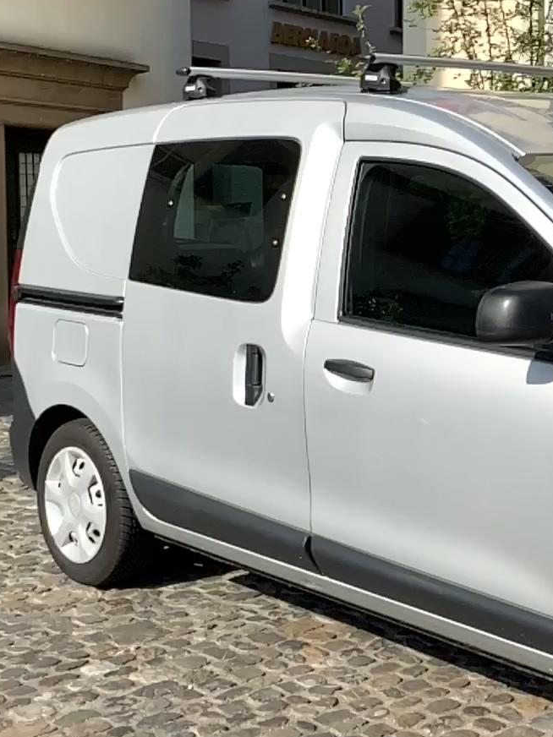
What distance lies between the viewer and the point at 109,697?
3.85m

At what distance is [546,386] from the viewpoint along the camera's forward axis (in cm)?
317

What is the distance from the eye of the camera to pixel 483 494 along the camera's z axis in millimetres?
3343

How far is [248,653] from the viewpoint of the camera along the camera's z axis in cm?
416

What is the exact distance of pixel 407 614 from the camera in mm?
4073

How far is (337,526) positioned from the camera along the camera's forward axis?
3.79 m

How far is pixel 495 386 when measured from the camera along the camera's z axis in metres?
3.29
